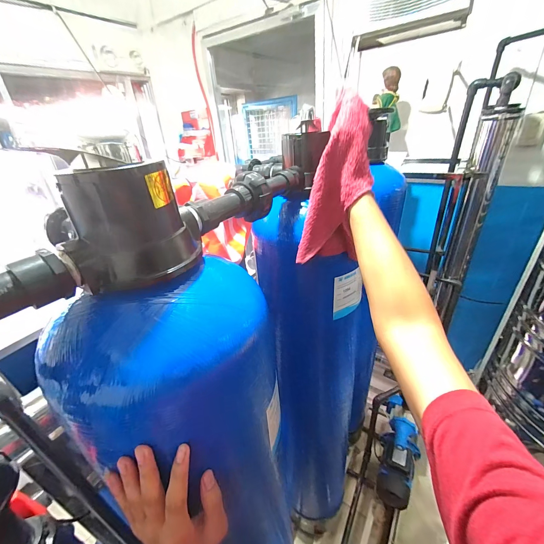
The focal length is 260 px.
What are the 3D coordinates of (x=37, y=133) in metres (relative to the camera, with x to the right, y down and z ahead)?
(-1.491, -0.879, 1.681)

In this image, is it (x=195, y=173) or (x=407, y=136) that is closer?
(x=407, y=136)

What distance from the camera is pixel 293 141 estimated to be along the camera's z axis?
0.479 meters

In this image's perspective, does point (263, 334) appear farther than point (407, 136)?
No

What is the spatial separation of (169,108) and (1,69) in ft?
3.541

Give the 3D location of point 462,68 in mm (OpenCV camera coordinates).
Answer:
(928, -993, 1287)

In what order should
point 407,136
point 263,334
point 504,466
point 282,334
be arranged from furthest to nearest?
point 407,136, point 282,334, point 263,334, point 504,466

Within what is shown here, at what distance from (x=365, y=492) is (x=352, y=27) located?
239.4cm

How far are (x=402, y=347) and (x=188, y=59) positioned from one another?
271.4 cm

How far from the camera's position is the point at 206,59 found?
1.910 meters

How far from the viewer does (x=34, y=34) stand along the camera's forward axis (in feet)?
4.872

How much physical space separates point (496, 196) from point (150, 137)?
2665 millimetres

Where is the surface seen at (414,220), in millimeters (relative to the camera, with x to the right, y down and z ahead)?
(956, -343, 1774)

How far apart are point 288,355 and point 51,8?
7.605 feet

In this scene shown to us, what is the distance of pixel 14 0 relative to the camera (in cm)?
140.0

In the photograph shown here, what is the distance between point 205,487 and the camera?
0.265 meters

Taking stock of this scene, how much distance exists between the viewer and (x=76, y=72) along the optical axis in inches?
68.01

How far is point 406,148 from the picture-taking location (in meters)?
1.568

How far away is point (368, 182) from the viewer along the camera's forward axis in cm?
39.9

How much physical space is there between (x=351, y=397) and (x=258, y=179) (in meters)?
0.749

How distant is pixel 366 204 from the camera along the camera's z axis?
38.7 centimetres

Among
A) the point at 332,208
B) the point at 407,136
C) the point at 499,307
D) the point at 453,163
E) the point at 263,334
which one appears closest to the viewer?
the point at 263,334

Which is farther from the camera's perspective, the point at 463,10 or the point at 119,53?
the point at 119,53
